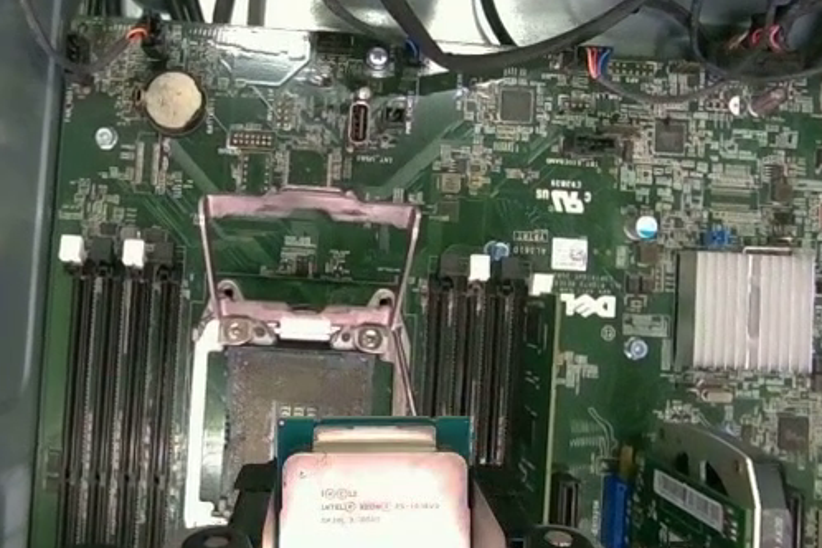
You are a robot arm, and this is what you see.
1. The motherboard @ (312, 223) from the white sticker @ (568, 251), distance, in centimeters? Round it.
About 9 centimeters
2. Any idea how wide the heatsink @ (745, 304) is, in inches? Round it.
About 2 inches
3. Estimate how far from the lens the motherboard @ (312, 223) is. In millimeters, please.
About 235 millimeters
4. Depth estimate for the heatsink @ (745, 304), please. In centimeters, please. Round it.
About 23 centimeters
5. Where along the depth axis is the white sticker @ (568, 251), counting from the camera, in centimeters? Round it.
About 24 centimeters
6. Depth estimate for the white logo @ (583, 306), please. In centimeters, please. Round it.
About 24 centimeters
